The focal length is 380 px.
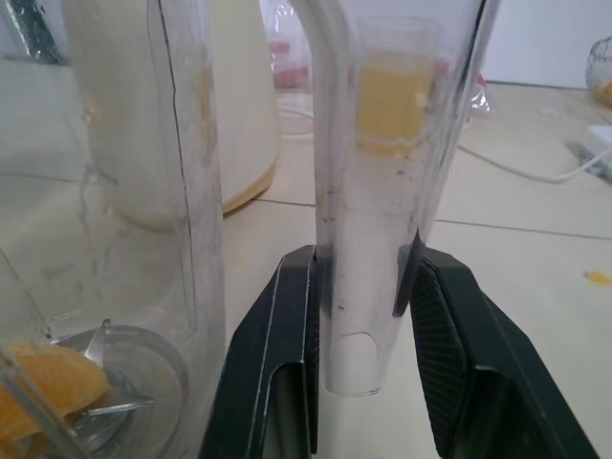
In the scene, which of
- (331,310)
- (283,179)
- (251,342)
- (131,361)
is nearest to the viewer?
(251,342)

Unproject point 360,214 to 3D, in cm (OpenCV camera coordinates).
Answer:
(1.1, -0.3, 6.9)

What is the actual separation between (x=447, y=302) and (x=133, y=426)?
113mm

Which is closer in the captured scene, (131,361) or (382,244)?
(382,244)

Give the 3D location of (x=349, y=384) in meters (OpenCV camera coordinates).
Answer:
(0.013, 0.043, 0.105)

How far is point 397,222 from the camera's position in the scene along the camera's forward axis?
7.0 cm

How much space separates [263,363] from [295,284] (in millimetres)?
18

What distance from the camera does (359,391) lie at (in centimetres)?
10.9

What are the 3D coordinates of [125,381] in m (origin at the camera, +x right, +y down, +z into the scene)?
(-0.064, 0.054, 0.137)

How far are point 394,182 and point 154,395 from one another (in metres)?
0.120

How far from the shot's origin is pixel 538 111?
468 millimetres

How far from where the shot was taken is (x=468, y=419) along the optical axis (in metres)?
0.062

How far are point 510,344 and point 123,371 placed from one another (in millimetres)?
131

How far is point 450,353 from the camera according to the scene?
0.208ft

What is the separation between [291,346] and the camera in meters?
0.062

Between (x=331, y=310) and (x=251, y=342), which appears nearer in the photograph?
(x=251, y=342)

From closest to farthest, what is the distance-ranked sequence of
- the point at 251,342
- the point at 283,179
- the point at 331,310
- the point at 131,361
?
1. the point at 251,342
2. the point at 331,310
3. the point at 131,361
4. the point at 283,179

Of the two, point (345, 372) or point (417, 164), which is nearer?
point (417, 164)

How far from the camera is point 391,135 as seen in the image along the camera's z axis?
0.062 metres

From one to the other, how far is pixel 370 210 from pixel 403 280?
0.065 ft

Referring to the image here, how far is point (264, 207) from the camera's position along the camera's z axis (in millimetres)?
263

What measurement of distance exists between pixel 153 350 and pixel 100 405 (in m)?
0.027

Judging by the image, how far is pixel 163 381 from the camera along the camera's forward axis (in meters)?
0.141
